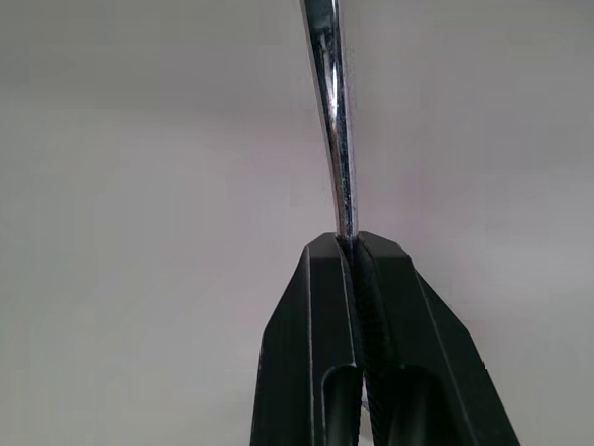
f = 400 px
**Question:** For this image, determine the depth of point (388, 337). Reply in plain English.
**Answer:** That's 64 mm.

**Question:** Quick one: depth of point (383, 269)? Reply in plain English.
**Answer:** Close to 74 mm.

**Question:** Is the separation between point (380, 256) and the camera under 50 mm? True or false?
**Answer:** false

**Question:** the depth at point (331, 270)? Reply in plain English.
**Answer:** Point (331, 270) sits about 76 mm away.

**Question:** Depth reading at point (346, 243)? Reply in plain English.
**Answer:** Looks like 90 mm.

**Question:** Compute the depth of point (327, 240) in camera coordinates. Reply in plain English.
**Answer:** The camera is 87 mm from point (327, 240).

